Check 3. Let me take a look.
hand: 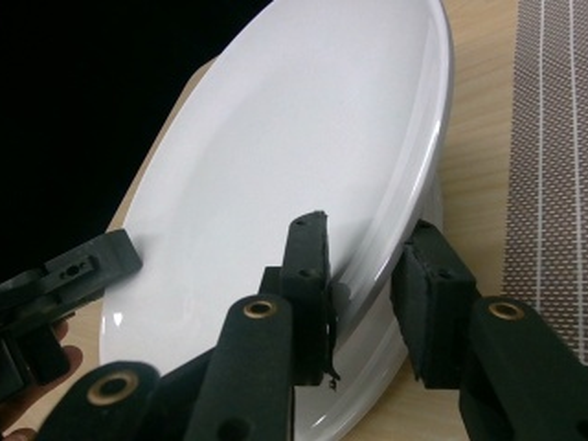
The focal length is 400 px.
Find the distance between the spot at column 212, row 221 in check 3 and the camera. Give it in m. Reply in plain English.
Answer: The depth of the spot at column 212, row 221 in check 3 is 0.212 m.
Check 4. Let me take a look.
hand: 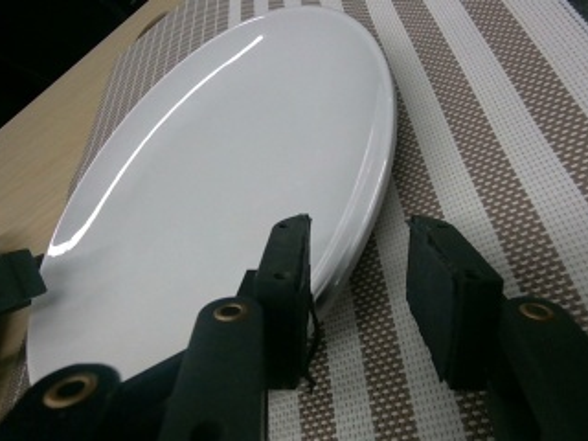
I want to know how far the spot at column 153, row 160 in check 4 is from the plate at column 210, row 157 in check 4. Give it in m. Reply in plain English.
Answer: The 3D distance between the spot at column 153, row 160 in check 4 and the plate at column 210, row 157 in check 4 comes to 0.050 m.
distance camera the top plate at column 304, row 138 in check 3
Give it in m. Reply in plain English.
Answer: From the lens, the top plate at column 304, row 138 in check 3 is about 0.183 m away.
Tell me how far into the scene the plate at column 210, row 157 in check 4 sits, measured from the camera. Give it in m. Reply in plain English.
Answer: From the lens, the plate at column 210, row 157 in check 4 is about 0.201 m away.
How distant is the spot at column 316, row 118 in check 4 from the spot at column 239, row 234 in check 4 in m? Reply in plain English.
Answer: The distance separating the spot at column 239, row 234 in check 4 and the spot at column 316, row 118 in check 4 is roughly 0.056 m.
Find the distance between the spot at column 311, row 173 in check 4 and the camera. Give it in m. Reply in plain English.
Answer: The spot at column 311, row 173 in check 4 sits 0.148 m from the camera.
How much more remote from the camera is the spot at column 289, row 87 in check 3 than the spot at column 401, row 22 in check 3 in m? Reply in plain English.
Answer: Along the viewing axis, the spot at column 289, row 87 in check 3 lies beyond the spot at column 401, row 22 in check 3 by 0.063 m.
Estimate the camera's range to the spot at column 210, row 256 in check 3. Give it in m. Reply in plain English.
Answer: Measured from the camera, the spot at column 210, row 256 in check 3 is 0.200 m away.
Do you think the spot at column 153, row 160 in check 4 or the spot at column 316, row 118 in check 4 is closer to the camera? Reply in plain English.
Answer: Between the spot at column 316, row 118 in check 4 and the spot at column 153, row 160 in check 4, the nearer to the camera turns out to be the spot at column 316, row 118 in check 4.
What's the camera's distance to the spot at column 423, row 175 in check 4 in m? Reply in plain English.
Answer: The camera is separated from the spot at column 423, row 175 in check 4 by 0.128 m.
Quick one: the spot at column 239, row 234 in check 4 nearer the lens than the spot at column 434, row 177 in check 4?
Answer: No
